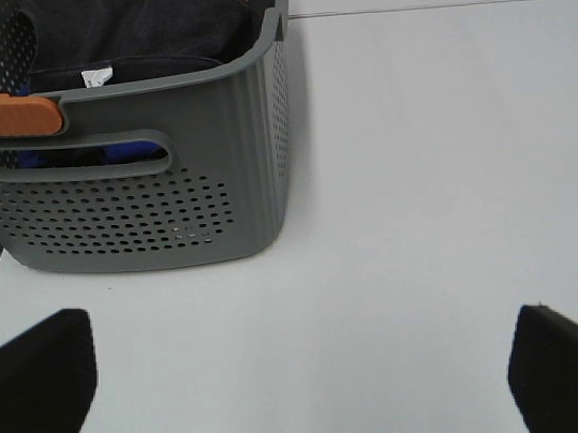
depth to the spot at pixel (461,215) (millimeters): 457
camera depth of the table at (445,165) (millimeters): 498
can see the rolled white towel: no
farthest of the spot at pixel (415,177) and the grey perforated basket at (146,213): spot at pixel (415,177)
